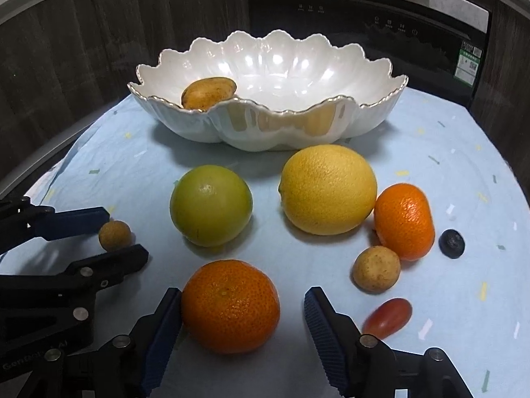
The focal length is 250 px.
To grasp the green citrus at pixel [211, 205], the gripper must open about 4 centimeters.
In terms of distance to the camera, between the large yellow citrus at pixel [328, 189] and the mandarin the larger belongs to the large yellow citrus.
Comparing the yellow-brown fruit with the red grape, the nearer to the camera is the red grape.
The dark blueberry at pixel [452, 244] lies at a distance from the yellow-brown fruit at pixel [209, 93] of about 24 centimeters.
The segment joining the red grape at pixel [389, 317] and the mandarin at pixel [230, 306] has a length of 8 centimeters.
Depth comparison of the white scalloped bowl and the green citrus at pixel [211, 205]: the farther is the white scalloped bowl.
